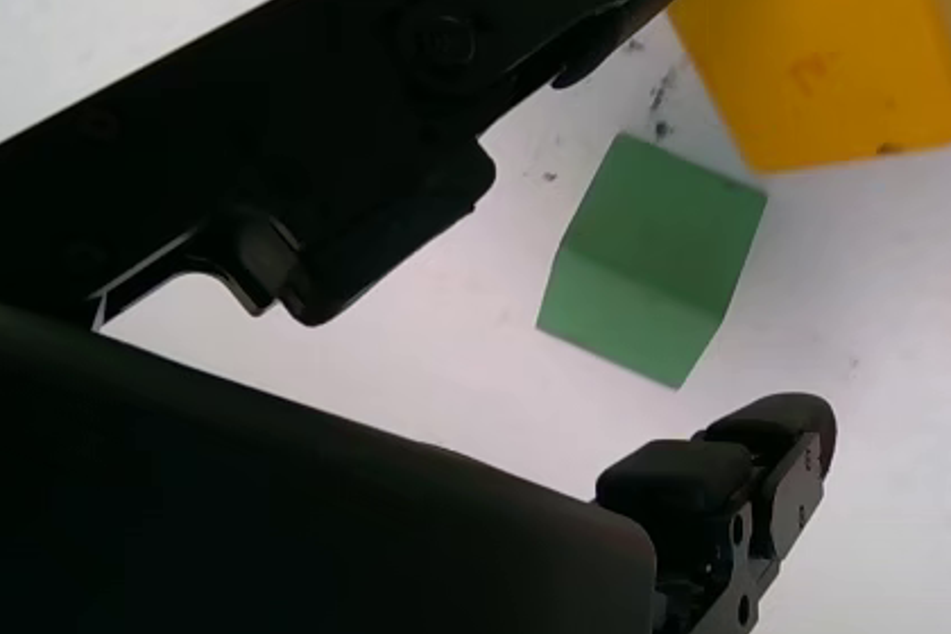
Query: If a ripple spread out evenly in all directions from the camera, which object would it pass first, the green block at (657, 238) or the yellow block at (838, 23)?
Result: the yellow block
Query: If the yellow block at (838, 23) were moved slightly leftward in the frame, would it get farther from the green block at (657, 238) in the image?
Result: no
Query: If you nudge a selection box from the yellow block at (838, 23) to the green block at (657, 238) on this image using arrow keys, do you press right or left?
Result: left
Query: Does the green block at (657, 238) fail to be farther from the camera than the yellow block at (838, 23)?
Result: no
